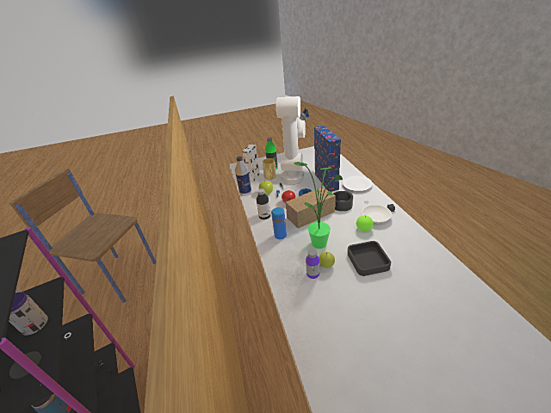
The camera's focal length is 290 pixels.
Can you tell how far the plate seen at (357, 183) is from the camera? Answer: 1.52 m
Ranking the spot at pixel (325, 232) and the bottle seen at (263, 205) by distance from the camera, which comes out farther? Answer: the bottle seen at (263, 205)
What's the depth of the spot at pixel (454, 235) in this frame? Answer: 2.34 m
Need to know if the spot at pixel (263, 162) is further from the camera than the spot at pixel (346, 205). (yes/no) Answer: yes
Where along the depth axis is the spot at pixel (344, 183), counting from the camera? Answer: 1.51 m
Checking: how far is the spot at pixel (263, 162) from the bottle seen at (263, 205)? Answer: 0.41 m
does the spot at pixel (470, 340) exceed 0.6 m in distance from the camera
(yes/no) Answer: yes
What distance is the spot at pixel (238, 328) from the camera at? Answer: 1.86 m
